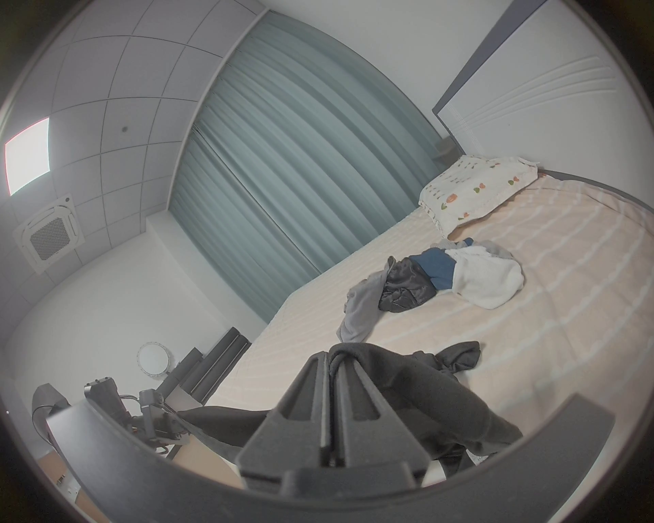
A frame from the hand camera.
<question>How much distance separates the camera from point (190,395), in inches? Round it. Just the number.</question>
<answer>62</answer>
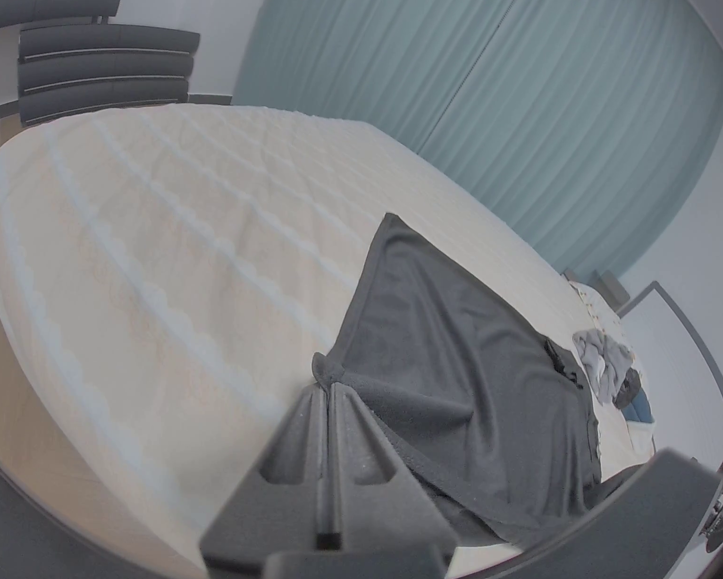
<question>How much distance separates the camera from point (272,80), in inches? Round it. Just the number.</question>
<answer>55</answer>
